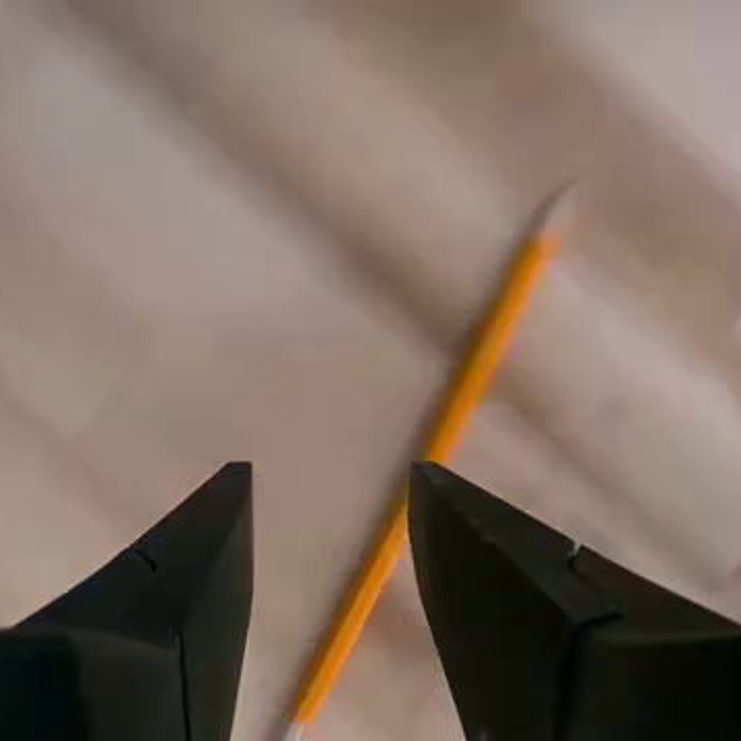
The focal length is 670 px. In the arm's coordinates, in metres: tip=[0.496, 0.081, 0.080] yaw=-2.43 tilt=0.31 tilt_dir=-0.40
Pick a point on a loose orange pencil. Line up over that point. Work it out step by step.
Loose orange pencil: at (449, 425)
Spot straight below the gripper: (357, 417)
Gap right in the picture ≈ 0.025 m
Gap up in the picture ≈ -0.002 m
Picture right, in the arm's axes = (cos(yaw), sin(yaw)) = (cos(-2.43), sin(-2.43)) = (-0.757, -0.653)
Picture up, in the arm's axes = (-sin(yaw), cos(yaw)) = (0.653, -0.757)
Move = gap right * picture right + gap up * picture up = 0.025 * (-0.757, -0.653) + (-0.002) * (0.653, -0.757) = (-0.020, -0.015) m
Target = tip + move = (0.496, 0.081) + (-0.020, -0.015) = (0.476, 0.066) m
Distance to move = sqrt((-0.020)^2 + (-0.015)^2) = 0.025 m
Lined up before moving (within 0.02 m)? 0.025 >= 0.02, so no
